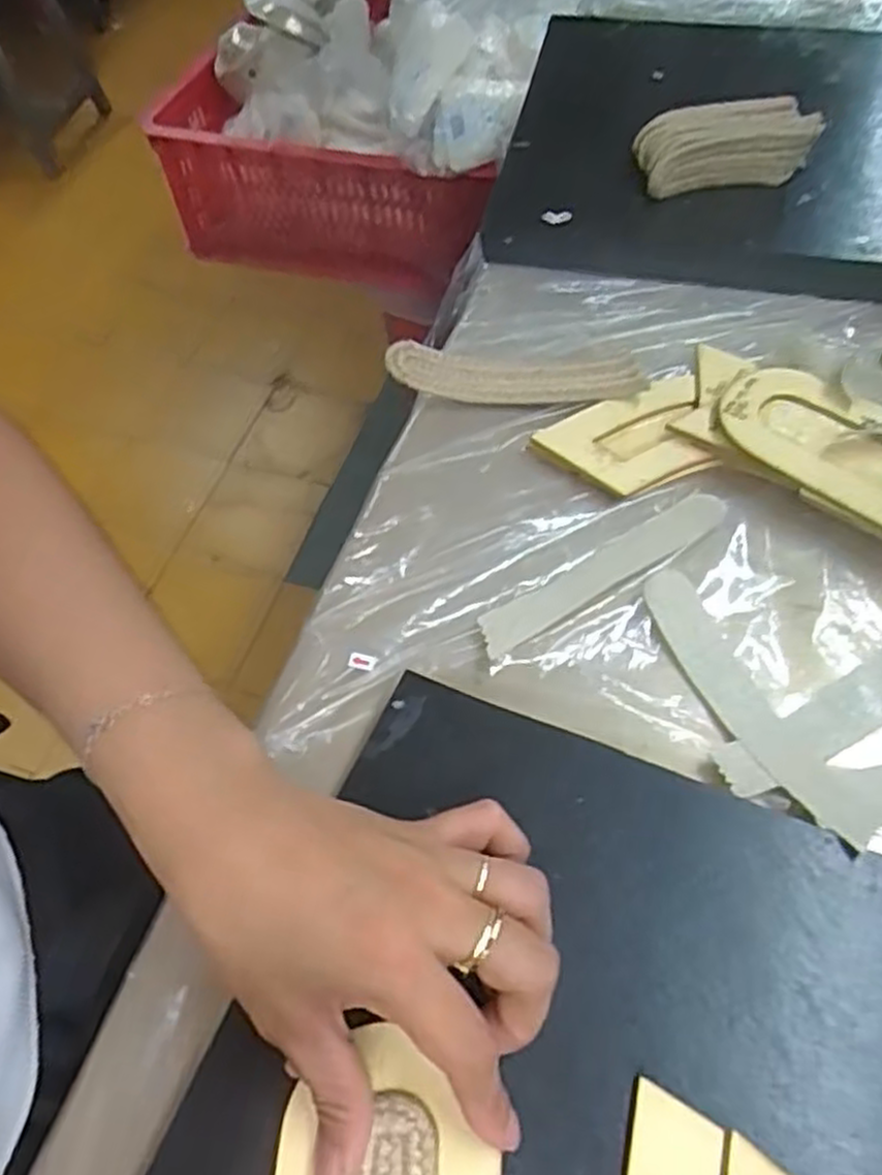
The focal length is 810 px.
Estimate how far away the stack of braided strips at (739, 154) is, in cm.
53.8
